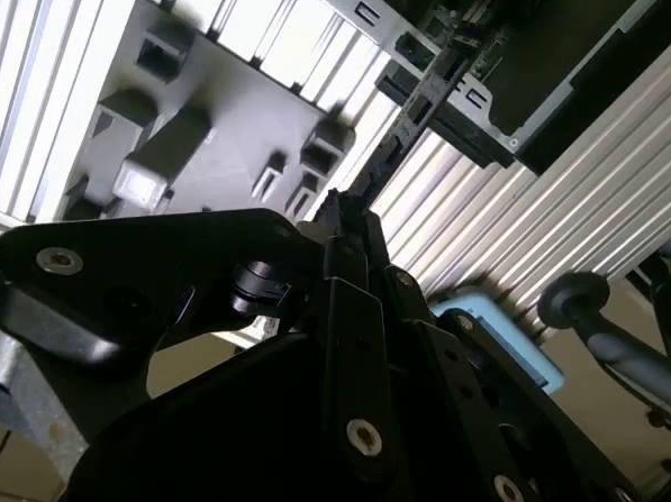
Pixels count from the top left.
Measured from the camera, the ram located at 410,116 is 154 mm away.
The distance between the lens and pixel 99,128 is 369 mm.
Taking depth into account, pixel 534,396 and the ram located at 410,116 are 99 mm apart.
Pixel 534,396 sits 96 mm from the camera.
Comparing pixel 658,295 and pixel 18,63, the more distant object is pixel 658,295.
The range from the camera to pixel 128,129 is 392 mm.
The distance between the lens and pixel 87,24 is 351 mm.
